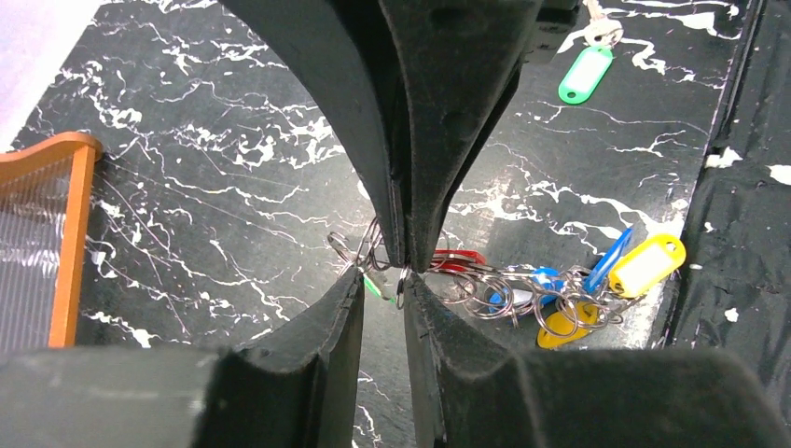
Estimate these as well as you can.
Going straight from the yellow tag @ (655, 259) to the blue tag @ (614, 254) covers 2.5 cm.
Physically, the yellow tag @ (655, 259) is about 4.8 cm in length.
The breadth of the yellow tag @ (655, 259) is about 2.2 cm.
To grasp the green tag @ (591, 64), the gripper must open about 2.3 cm.
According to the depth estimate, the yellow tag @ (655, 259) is 23.5 cm from the camera.
